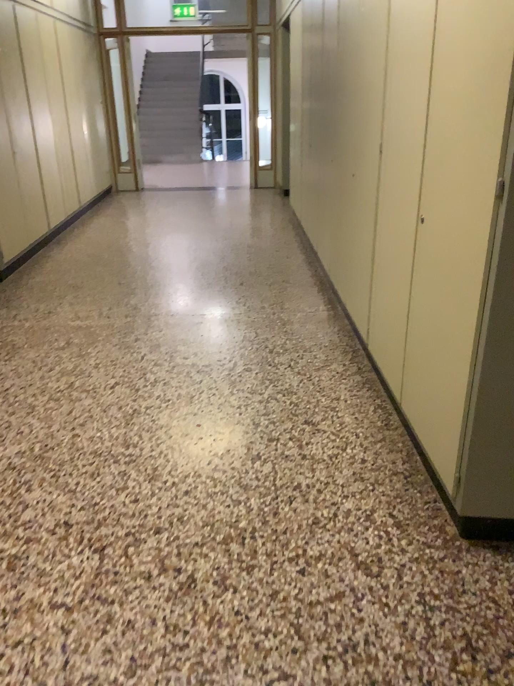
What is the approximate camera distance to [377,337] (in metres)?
2.86

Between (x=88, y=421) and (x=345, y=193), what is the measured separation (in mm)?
2017

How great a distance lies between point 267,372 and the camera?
312 cm

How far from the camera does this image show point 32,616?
1.67m

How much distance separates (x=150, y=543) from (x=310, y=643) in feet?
2.10

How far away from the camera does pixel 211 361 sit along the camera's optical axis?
10.7ft

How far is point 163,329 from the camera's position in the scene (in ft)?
12.2

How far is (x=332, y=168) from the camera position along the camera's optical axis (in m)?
3.93

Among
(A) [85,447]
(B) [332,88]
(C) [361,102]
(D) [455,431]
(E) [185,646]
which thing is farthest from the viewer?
(B) [332,88]

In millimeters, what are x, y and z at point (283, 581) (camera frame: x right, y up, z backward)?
(87, -765, -1767)

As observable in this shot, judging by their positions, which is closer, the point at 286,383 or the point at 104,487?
the point at 104,487

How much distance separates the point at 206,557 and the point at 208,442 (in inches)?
27.3

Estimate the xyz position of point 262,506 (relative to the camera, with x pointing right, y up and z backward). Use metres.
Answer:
(0.02, -0.63, -2.10)

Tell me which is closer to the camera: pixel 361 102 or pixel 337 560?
pixel 337 560

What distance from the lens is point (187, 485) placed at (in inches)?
87.7

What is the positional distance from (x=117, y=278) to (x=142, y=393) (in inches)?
80.0

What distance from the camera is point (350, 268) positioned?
339 cm

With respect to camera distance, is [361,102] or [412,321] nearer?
[412,321]

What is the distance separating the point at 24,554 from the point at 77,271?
11.2 feet

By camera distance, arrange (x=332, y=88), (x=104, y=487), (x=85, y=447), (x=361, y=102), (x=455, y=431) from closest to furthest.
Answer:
(x=455, y=431) → (x=104, y=487) → (x=85, y=447) → (x=361, y=102) → (x=332, y=88)

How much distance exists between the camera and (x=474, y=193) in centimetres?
161

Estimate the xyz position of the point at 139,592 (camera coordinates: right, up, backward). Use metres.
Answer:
(-0.36, -0.79, -1.74)

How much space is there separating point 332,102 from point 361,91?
3.08 feet
